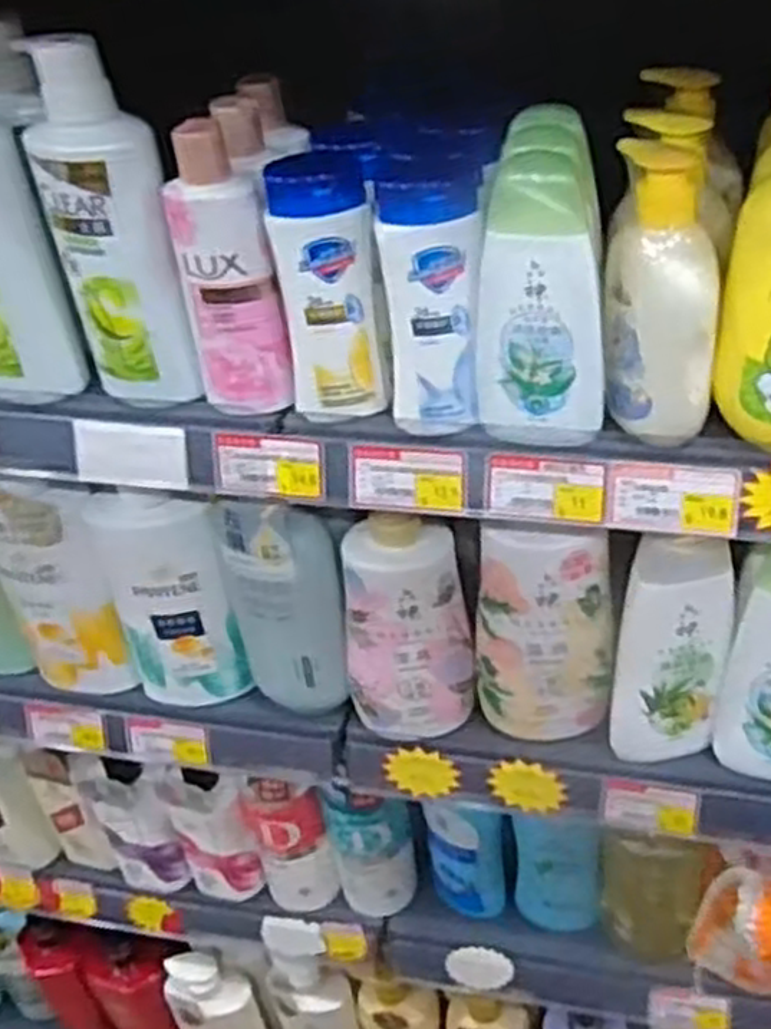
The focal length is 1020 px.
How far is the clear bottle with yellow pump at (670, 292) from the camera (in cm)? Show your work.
Opposite edges: (662, 141), (662, 445)
True span ~ 16.4 cm
Span in pixels = 445 - 141 = 304 px
Distance = focal length * true span / span in pixels = 1020 * 16.4 / 304 = 55.0 cm
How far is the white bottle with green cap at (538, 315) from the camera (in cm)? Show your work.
Opposite edges: (540, 149), (538, 445)
True span ~ 16.2 cm
Span in pixels = sqrt((540 - 538)**2 + (445 - 149)**2) = 296 px
Distance = focal length * true span / span in pixels = 1020 * 16.2 / 296 = 55.8 cm
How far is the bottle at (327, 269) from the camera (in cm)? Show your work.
Opposite edges: (307, 152), (351, 420)
True span ~ 15.8 cm
Span in pixels = sqrt((351 - 307)**2 + (420 - 152)**2) = 272 px
Distance = focal length * true span / span in pixels = 1020 * 15.8 / 272 = 59.2 cm
